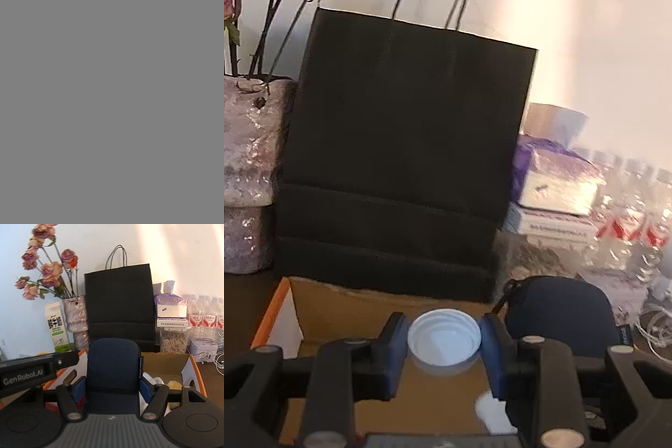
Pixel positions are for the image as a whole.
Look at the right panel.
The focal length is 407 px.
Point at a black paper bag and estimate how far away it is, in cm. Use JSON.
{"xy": [405, 154], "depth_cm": 44.4}
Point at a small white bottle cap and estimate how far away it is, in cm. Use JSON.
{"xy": [444, 341], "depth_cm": 13.0}
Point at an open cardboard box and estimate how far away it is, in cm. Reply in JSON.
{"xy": [340, 304], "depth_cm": 36.5}
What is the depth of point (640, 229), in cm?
58.7
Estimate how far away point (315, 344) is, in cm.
37.2
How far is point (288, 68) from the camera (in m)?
0.468
